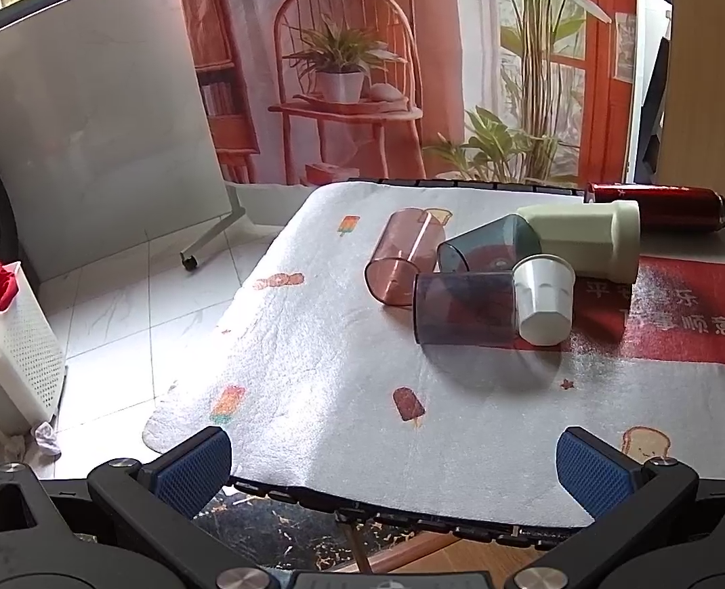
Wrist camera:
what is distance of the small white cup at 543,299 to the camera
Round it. 43 cm.
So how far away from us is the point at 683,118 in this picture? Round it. 82 cm.
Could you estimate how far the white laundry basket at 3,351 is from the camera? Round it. 95 cm.
